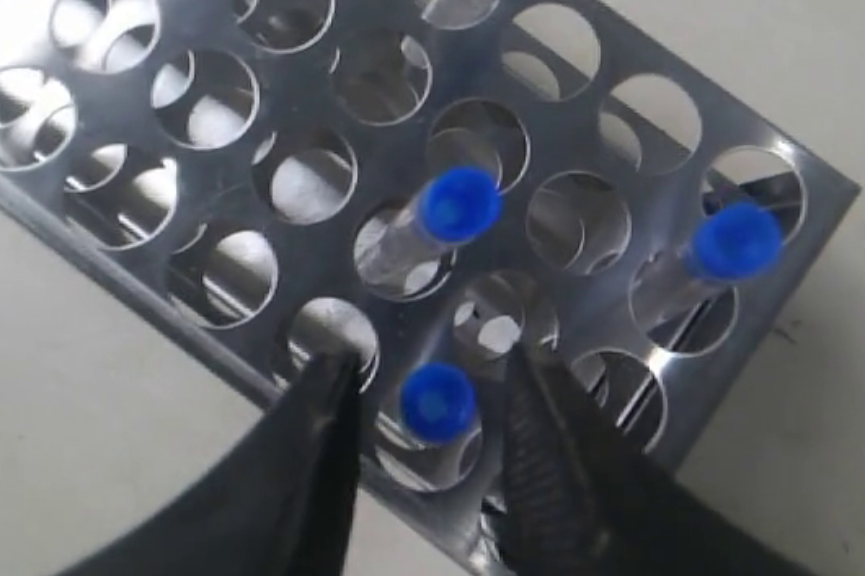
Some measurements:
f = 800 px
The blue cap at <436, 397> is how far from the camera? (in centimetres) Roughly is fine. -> about 15 centimetres
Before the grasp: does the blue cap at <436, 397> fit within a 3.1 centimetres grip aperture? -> yes
